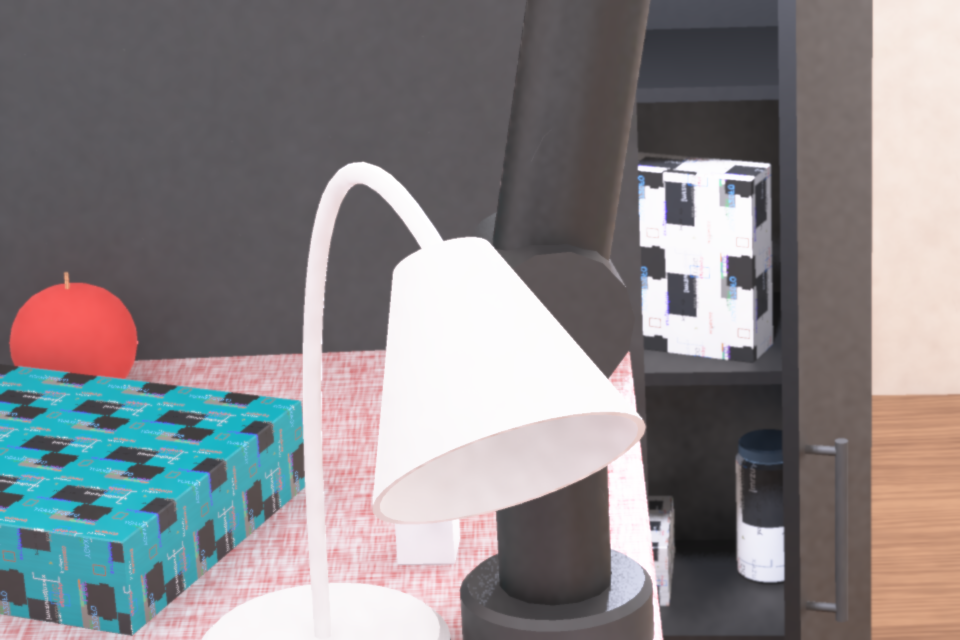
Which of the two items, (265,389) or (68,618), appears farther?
(265,389)

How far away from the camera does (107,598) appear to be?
133.0 cm

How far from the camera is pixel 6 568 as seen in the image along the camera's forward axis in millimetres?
1350

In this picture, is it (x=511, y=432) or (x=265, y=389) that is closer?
(x=511, y=432)

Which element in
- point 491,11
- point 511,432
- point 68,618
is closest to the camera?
point 511,432

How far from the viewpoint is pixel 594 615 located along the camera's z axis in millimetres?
1252

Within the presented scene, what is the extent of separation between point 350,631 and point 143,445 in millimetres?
207

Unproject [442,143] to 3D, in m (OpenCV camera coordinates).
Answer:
(-0.024, -0.112, 1.651)

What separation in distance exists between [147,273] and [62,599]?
384mm

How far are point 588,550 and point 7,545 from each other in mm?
309

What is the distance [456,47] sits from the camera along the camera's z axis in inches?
64.14

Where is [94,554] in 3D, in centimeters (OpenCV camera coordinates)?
(-19.6, 11.9, 132.3)

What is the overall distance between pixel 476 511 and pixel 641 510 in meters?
0.412

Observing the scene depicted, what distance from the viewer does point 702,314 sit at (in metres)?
2.558

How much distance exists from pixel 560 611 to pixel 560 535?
0.038 metres

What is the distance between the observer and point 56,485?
4.542ft

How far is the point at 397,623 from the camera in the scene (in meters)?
1.291

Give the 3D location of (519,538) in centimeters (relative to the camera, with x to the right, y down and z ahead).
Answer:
(1.9, 10.6, 125.8)

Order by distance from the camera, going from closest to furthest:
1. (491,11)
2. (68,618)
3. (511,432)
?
(511,432), (68,618), (491,11)

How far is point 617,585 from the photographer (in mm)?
1281

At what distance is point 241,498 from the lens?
142.7 cm

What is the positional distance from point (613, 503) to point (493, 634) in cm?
21.3

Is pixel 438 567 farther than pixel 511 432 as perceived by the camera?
Yes
